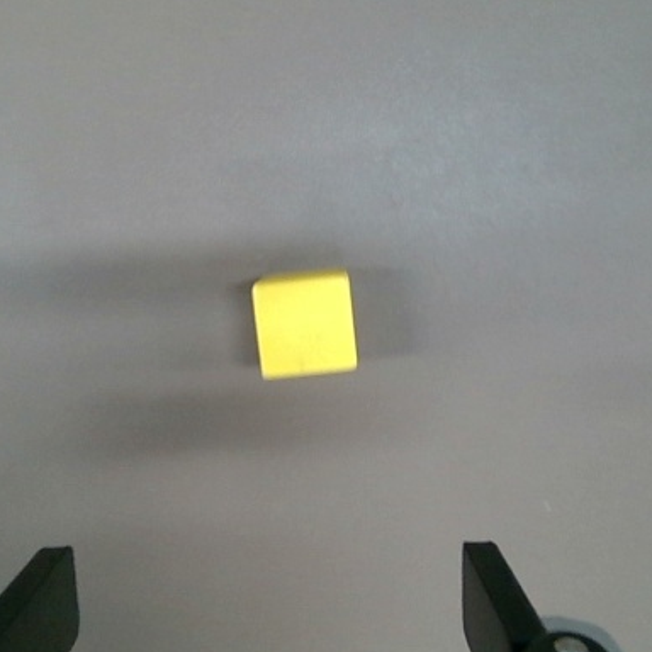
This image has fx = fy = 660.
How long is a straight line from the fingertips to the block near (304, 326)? approx. 182 mm
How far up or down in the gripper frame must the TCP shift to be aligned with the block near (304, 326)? up by 34 mm
